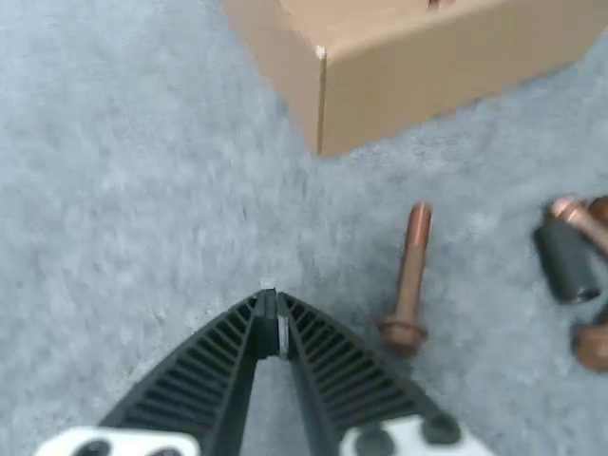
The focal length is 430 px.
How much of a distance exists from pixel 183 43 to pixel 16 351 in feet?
0.663

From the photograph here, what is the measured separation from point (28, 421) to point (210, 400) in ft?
0.422

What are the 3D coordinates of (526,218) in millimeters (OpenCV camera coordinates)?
(112, -5, 216)

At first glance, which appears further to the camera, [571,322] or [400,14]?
[400,14]

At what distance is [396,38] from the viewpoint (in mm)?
181

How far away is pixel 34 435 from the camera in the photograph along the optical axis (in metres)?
0.167

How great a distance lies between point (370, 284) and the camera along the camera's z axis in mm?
198

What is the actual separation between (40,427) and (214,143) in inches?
6.02

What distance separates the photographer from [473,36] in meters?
0.199

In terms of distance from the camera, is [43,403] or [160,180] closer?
[43,403]

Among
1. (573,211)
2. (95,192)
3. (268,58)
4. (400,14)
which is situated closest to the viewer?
(573,211)

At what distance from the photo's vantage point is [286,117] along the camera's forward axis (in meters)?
0.248

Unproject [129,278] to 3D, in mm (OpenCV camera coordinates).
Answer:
(-80, 23, 198)

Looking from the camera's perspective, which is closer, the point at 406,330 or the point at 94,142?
the point at 406,330

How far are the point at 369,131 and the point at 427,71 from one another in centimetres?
4.0

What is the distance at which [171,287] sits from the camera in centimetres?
19.7

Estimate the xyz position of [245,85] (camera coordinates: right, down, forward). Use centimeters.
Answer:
(-3.5, -8.7, 26.0)

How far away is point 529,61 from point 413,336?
0.558 feet

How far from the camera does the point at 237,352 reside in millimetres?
103

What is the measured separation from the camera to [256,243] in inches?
8.17

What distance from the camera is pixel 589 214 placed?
20.2 cm

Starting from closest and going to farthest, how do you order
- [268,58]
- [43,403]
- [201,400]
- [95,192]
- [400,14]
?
[201,400] < [43,403] < [95,192] < [268,58] < [400,14]

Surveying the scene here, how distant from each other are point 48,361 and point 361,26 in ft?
0.846
